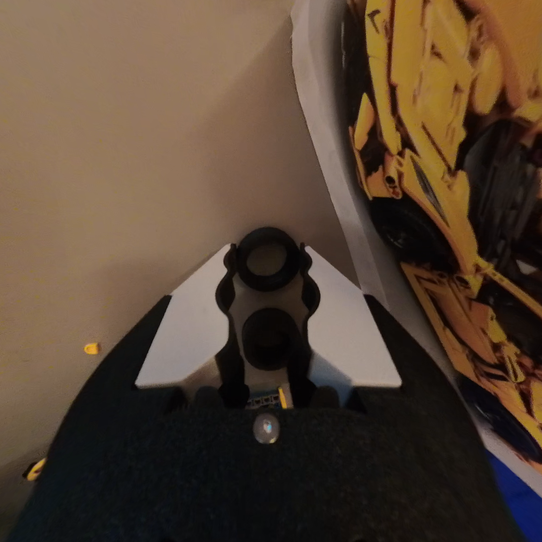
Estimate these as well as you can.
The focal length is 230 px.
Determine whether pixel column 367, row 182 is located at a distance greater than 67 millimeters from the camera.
Yes.
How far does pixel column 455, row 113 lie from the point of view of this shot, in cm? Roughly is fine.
It's roughly 6 centimeters from the lens.
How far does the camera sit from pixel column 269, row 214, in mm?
Pixel column 269, row 214 sits about 154 millimeters away.
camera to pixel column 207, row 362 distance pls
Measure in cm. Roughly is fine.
It's roughly 7 centimeters from the lens.
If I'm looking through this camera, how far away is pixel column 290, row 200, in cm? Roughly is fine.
Around 15 centimeters.
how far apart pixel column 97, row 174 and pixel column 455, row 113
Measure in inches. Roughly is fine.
Approximately 7 inches.
